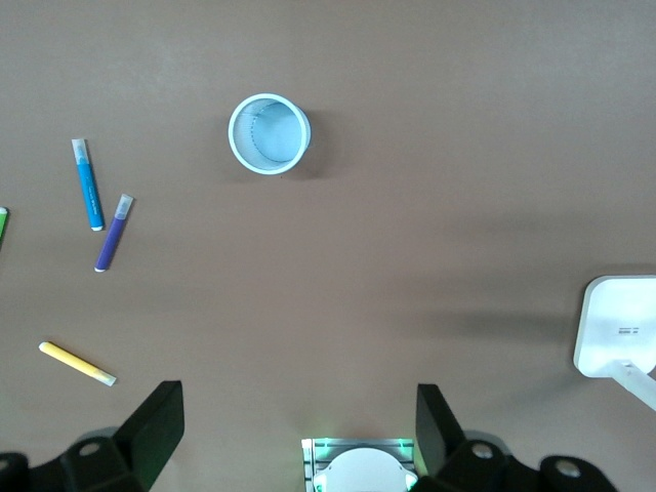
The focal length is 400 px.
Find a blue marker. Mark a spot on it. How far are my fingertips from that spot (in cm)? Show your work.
Where the fingertips would meet: pixel (304, 392), depth: about 16.4 cm
Blue marker: pixel (89, 192), depth: about 57.4 cm
Ahead = object depth - fingertip depth = 57.4 - 16.4 = 41.0 cm
Right of the fingertips: about -34.1 cm
Down from the fingertips: about -14.1 cm
Total distance = sqrt(ahead^2 + right^2 + down^2) = sqrt(41.0^2 + (-34.1)^2 + (-14.1)^2) = 55.2 cm
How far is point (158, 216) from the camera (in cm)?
59.1
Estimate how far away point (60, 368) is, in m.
0.678
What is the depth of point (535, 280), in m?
0.597
